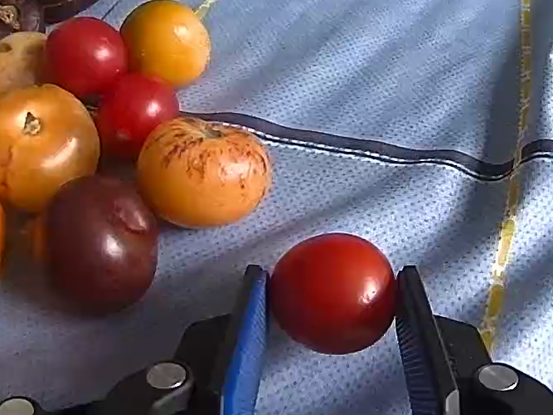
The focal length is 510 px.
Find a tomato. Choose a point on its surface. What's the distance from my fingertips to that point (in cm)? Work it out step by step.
Where the fingertips would meet: at (338, 292), depth ≈ 12.9 cm
Tomato: at (332, 290), depth ≈ 11.4 cm
Forward = object depth - fingertip depth = 11.4 - 12.9 = -1.5 cm
Right of the fingertips ≈ -0.2 cm
Down from the fingertips ≈ -0.5 cm
Total distance = sqrt(forward^2 + right^2 + down^2) = sqrt((-1.5)^2 + (-0.2)^2 + (-0.5)^2) = 1.6 cm
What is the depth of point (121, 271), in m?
0.122
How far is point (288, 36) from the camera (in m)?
0.230
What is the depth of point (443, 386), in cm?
7.6
